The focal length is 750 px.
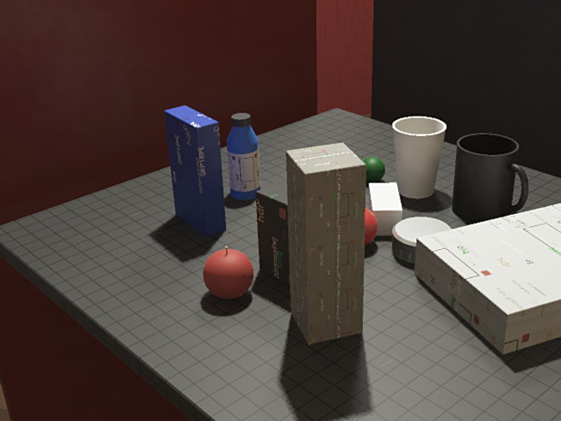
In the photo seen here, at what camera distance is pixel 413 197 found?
1.208m

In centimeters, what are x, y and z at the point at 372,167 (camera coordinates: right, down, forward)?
(15.3, -7.1, 124.1)

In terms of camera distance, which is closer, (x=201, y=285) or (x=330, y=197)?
(x=330, y=197)

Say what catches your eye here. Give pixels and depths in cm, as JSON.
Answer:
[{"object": "ball", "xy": [374, 169], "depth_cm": 124.1}]

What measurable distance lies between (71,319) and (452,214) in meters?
0.737

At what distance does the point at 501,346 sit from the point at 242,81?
846 millimetres

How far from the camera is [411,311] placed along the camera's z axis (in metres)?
0.926

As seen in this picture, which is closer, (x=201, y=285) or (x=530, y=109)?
(x=201, y=285)

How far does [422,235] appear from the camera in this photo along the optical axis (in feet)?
3.367

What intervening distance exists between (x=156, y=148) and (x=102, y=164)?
0.116 meters

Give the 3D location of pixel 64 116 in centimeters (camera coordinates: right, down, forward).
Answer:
(-36.6, -16.0, 126.4)

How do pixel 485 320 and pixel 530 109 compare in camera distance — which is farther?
pixel 530 109

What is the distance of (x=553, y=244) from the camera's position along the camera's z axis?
95.2 centimetres

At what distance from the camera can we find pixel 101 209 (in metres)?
1.211

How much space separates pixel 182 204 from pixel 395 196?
32.6 centimetres

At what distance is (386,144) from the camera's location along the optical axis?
55.83 inches

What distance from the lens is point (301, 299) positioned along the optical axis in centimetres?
87.2

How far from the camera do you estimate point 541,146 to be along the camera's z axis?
55.49 inches
